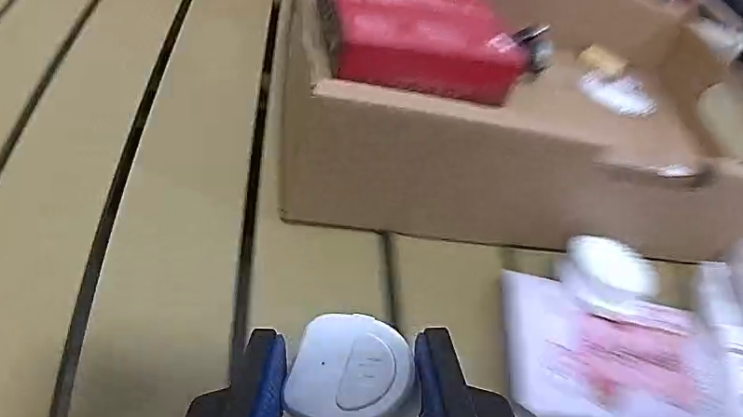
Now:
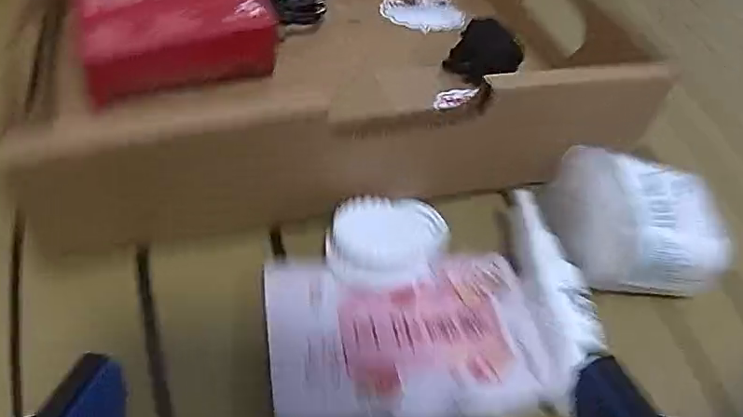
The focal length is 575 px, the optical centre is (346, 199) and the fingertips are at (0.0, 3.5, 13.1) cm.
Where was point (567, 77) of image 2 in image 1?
out of view
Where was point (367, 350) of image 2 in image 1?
[596, 358]
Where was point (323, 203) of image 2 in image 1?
[552, 234]
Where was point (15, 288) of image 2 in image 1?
[248, 230]
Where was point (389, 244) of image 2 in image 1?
[620, 277]
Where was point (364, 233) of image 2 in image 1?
[603, 262]
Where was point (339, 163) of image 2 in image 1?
[582, 200]
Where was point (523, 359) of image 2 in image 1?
[704, 397]
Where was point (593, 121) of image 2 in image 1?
out of view
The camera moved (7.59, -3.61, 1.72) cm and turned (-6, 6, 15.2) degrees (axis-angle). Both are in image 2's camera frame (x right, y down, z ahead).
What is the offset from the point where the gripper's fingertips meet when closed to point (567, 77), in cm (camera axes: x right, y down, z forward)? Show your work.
Same point in image 1: out of view, so can't triangulate
Depth by eye ≈ 22.8 cm
Right of the camera ≈ 9.4 cm
Down from the camera ≈ -5.2 cm
From the fingertips = (right, down, depth) − fingertips = (9.4, -5.2, 22.8) − (0.0, 3.5, 13.1) = (9.4, -8.7, 9.7) cm
If I closed now, would that point be between the fingertips? no
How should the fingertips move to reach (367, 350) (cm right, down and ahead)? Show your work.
Same point in image 1: (596, 358)
Lens distortion: too large to triangulate
Depth by eye ≈ 19.4 cm
Right of the camera ≈ 0.8 cm
Down from the camera ≈ 5.3 cm
From the fingertips = (right, down, depth) − fingertips = (0.8, 5.3, 19.4) − (0.0, 3.5, 13.1) = (0.8, 1.8, 6.3) cm
If I closed now, would that point be between the fingertips? no
